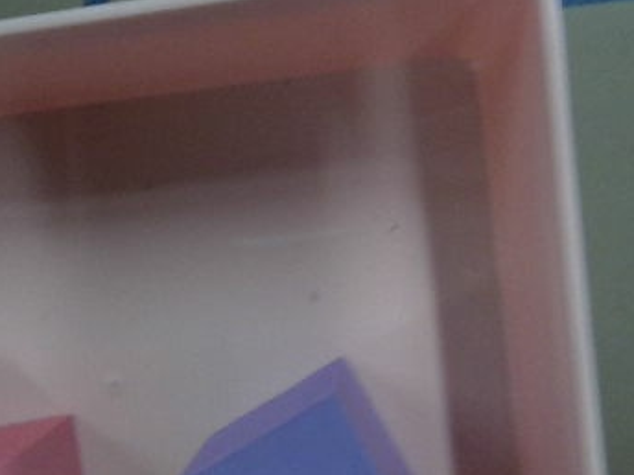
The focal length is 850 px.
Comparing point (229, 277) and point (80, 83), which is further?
point (229, 277)

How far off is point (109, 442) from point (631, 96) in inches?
9.54

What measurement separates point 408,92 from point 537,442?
0.440 feet

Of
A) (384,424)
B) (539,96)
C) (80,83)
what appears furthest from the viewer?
(384,424)

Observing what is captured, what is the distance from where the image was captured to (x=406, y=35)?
0.948 feet

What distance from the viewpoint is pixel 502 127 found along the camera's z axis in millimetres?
290

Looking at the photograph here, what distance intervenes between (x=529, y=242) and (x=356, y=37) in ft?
0.288

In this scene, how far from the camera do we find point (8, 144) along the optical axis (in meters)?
0.342

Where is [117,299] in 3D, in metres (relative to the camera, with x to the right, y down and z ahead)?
(-0.080, 0.024, 0.340)

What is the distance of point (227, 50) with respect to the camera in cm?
28.0

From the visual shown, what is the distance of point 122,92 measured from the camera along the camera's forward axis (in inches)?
12.83

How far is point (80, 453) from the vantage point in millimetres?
344

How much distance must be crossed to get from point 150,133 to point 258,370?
0.103m

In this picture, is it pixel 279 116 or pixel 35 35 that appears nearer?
pixel 35 35

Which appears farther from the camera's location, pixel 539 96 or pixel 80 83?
pixel 80 83

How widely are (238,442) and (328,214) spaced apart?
0.093m

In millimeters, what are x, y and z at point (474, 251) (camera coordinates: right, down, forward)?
(60, 5, 326)

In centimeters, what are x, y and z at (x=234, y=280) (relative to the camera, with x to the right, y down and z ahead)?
(-3.2, 1.7, 33.5)

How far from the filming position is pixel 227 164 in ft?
1.094

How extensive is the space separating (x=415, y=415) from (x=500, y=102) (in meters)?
0.123

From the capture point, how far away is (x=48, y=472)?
1.036ft

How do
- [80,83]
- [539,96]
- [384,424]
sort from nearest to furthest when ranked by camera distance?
[539,96], [80,83], [384,424]

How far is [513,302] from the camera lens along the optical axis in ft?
1.029
